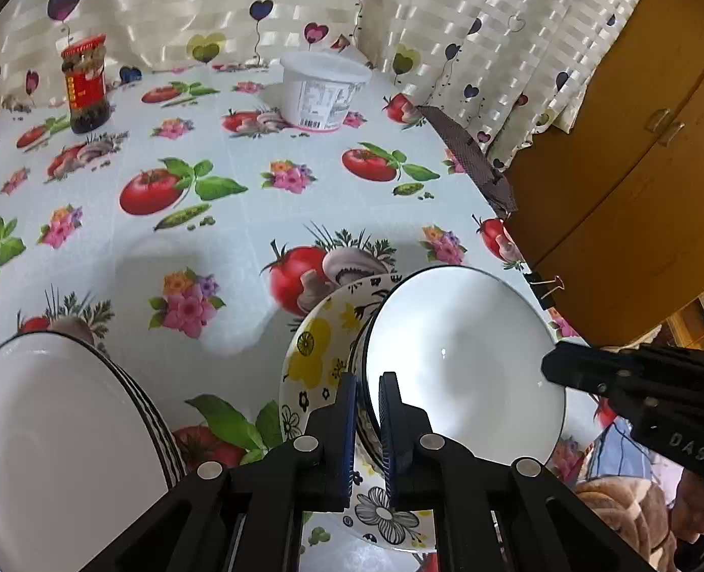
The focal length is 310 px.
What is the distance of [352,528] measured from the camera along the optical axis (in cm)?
11.5

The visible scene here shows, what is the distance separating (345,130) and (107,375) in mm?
394

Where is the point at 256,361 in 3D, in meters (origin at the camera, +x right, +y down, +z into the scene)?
(-0.064, 0.050, 0.197)

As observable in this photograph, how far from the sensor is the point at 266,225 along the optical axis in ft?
0.856

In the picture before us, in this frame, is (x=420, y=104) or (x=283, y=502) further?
(x=420, y=104)

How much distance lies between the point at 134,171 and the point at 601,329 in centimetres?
117.2

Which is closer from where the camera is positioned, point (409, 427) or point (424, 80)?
point (409, 427)

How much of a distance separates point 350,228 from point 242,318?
0.435 ft

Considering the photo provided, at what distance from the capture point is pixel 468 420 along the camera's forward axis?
0.512 ft

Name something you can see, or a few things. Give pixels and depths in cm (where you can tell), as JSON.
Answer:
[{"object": "flowered yellow-and-black plate", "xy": [315, 348], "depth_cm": 17.7}, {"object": "red-lidded jar", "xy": [84, 84]}, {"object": "white plastic tub", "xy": [323, 89], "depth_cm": 30.9}]

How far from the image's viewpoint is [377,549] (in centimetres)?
14.6

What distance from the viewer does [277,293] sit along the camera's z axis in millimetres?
229

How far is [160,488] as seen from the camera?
0.093m

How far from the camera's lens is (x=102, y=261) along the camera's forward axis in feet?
0.639

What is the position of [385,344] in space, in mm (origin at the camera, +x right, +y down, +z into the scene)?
(17, 30, 157)

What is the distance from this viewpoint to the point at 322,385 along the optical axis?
0.599ft

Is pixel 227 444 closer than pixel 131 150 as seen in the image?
Yes

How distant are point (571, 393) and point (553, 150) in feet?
2.754
